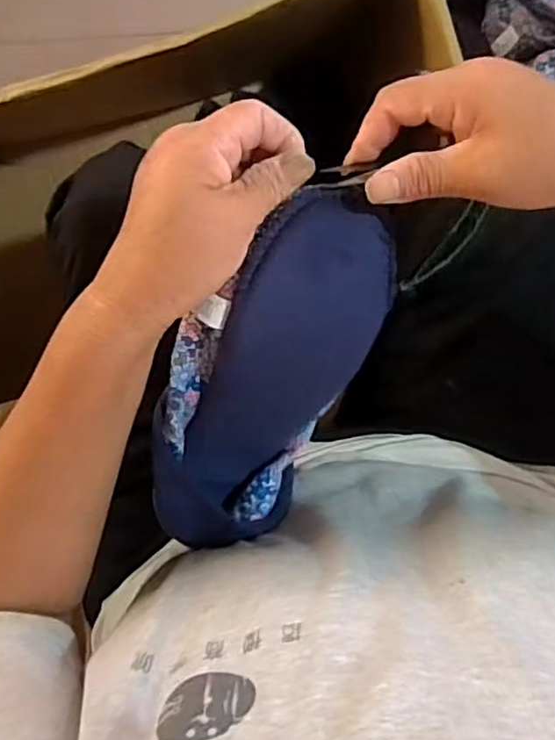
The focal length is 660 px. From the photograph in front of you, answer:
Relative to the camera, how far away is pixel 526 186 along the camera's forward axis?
0.986 ft

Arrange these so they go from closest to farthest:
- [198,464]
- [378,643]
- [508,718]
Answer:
[508,718]
[378,643]
[198,464]

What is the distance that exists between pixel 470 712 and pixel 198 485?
8.56 inches

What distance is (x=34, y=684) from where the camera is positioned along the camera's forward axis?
31.4cm

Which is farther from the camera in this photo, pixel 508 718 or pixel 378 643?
pixel 378 643

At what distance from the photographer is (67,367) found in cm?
32.5

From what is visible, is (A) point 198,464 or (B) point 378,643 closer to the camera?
(B) point 378,643

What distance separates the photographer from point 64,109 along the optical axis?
90.9 centimetres

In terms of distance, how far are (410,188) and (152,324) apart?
0.144 m

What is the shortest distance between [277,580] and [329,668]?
72mm

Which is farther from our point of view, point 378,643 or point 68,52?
point 68,52

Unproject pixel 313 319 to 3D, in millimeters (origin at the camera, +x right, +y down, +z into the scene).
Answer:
(20, -29, 370)

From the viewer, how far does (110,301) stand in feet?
1.022

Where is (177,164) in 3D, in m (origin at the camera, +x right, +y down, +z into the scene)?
(-0.047, -0.097, 0.307)

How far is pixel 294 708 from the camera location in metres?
0.259

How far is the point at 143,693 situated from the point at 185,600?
0.197ft

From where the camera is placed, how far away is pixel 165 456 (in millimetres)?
409

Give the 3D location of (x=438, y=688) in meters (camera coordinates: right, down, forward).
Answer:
(0.061, 0.120, 0.254)

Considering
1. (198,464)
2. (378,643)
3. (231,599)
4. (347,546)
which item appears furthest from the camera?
(198,464)

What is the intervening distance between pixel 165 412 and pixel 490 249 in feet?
0.888

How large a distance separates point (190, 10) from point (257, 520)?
86.5 centimetres

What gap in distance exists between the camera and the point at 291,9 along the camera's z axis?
2.139ft

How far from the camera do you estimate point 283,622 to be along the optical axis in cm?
31.1
